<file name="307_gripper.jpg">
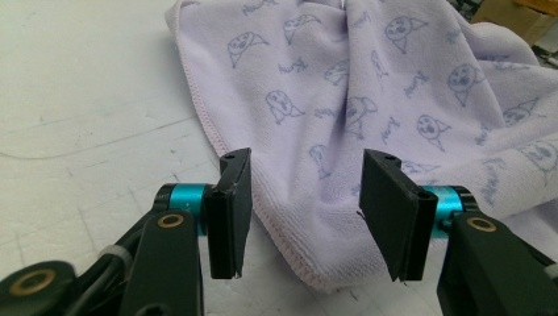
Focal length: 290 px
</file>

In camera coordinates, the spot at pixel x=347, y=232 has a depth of 10.7cm.
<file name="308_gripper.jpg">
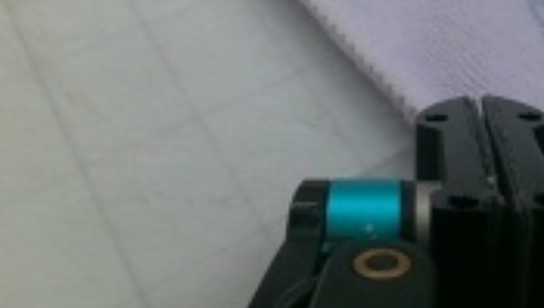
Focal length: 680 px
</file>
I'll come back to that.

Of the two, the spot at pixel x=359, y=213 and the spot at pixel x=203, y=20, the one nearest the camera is the spot at pixel x=359, y=213.
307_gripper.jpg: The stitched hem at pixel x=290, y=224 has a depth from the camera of 10.0cm.
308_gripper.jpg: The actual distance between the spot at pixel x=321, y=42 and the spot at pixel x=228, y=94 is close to 2.0cm.
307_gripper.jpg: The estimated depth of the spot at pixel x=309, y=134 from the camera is 15.8cm.
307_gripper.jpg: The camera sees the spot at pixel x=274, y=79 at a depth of 18.0cm.
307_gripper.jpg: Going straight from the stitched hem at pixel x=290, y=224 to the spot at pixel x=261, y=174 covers 3.0cm.
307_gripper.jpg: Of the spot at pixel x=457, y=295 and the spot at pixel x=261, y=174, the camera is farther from the spot at pixel x=261, y=174.
